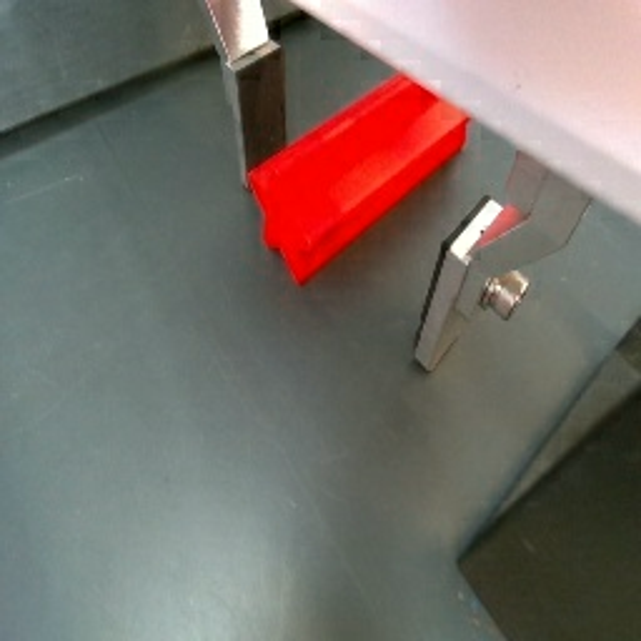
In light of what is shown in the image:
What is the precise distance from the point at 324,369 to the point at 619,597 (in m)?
0.084

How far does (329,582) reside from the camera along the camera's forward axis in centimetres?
10.2

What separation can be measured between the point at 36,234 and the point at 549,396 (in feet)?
0.639

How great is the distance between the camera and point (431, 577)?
102mm

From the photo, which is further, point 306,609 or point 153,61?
point 153,61

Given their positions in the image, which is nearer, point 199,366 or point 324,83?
point 199,366

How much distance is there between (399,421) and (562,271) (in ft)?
0.276

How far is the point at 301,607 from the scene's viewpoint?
9.9 centimetres

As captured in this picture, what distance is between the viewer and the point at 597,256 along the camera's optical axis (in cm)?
15.4

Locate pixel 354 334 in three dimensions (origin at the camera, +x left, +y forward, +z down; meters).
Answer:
(-0.014, 0.136, 0.003)

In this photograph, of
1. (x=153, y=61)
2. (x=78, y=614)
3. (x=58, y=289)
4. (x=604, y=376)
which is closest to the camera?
(x=78, y=614)

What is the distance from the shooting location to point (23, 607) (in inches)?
3.85

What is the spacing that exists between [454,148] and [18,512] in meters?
0.184

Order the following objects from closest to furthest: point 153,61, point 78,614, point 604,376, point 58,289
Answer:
1. point 78,614
2. point 604,376
3. point 58,289
4. point 153,61

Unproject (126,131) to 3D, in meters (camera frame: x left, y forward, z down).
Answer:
(0.089, 0.186, -0.069)

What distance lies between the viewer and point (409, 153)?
14.6 cm

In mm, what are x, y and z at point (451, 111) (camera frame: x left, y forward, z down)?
(-57, 159, -65)

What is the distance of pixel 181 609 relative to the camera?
0.098 metres

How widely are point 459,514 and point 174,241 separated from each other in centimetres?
12.4

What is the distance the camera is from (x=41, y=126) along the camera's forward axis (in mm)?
181

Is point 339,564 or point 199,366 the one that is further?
point 199,366

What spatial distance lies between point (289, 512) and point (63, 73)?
0.180 metres

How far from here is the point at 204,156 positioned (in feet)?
0.584
